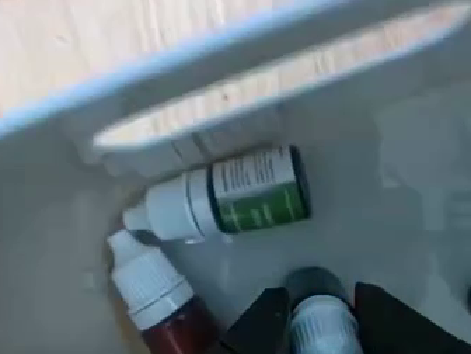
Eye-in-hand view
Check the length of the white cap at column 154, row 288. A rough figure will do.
1 in.
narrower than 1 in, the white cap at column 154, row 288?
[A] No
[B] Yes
B
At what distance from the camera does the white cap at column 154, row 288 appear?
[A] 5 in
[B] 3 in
A
